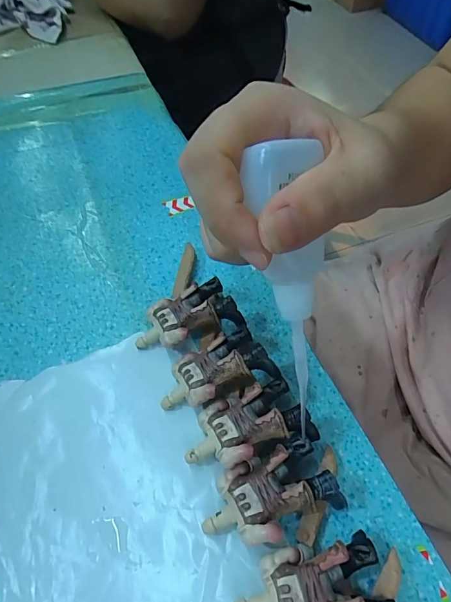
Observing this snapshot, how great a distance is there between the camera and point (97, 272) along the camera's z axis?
260mm

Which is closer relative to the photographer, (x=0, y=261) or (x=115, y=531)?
(x=115, y=531)

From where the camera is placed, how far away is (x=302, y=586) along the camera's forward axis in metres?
0.14

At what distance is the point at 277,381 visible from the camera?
0.20m

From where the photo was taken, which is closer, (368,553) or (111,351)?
(368,553)

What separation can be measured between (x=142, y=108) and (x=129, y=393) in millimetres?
284

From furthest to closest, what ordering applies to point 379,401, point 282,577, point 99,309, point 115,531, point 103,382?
point 379,401 → point 99,309 → point 103,382 → point 115,531 → point 282,577

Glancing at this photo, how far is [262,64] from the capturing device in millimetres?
683

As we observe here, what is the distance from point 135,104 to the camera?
1.253ft

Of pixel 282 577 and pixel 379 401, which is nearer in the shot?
pixel 282 577

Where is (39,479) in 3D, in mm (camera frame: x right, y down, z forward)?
(-89, 86, 182)

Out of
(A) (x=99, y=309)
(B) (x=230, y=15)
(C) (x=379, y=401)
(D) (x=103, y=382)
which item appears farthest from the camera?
(B) (x=230, y=15)

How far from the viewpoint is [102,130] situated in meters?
0.36

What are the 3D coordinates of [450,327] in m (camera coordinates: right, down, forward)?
(0.187, 0.023, 0.326)

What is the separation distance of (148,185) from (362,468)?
0.25 m

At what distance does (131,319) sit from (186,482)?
103 mm

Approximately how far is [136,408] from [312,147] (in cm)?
14.9

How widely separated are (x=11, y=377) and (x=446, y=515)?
0.33 meters

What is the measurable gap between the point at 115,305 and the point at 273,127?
148 millimetres

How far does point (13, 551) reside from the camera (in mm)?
163

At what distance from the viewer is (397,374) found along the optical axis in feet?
1.17

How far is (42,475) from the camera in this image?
18.3 cm

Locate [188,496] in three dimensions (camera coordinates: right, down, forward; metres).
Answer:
(-0.017, 0.092, 0.178)
